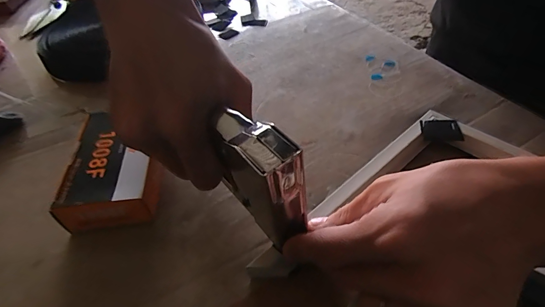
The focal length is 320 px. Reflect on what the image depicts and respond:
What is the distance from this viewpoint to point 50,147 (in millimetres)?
311

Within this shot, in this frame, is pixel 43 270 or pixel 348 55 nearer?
pixel 43 270

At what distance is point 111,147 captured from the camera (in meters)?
0.26

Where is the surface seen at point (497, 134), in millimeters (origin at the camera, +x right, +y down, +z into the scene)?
(192, -16, 269)

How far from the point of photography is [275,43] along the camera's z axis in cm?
40.1

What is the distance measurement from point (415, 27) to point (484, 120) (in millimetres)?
2062

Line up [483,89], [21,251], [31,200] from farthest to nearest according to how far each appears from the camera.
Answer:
1. [483,89]
2. [31,200]
3. [21,251]

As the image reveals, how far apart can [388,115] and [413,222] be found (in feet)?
0.63

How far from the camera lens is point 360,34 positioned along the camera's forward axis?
0.40 m

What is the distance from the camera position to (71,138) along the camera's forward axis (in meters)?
0.32

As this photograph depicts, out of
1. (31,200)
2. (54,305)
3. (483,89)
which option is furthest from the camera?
(483,89)

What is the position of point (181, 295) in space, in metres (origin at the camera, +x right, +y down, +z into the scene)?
(-0.056, 0.088, 0.203)

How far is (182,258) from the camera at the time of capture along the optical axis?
22.2 cm

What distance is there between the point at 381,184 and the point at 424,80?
0.20 metres

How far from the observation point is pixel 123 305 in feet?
0.66

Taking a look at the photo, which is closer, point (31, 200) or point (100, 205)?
point (100, 205)

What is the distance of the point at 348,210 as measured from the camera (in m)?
0.19

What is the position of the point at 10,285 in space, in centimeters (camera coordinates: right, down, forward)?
(-16.9, 8.5, 21.6)

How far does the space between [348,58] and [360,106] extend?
0.09m

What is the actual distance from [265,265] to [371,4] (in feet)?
8.30

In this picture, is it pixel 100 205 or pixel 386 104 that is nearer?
pixel 100 205

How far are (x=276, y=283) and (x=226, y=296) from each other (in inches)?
1.25

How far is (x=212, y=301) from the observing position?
0.20m
